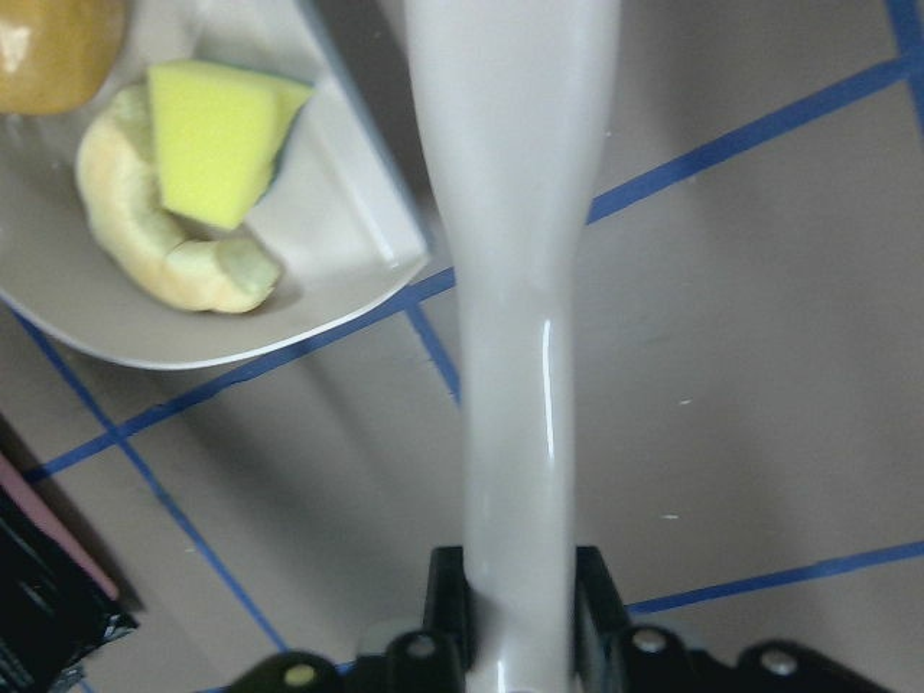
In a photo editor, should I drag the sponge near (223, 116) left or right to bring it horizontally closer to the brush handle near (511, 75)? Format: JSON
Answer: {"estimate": "right"}
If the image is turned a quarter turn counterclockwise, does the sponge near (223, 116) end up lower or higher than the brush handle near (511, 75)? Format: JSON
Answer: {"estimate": "lower"}
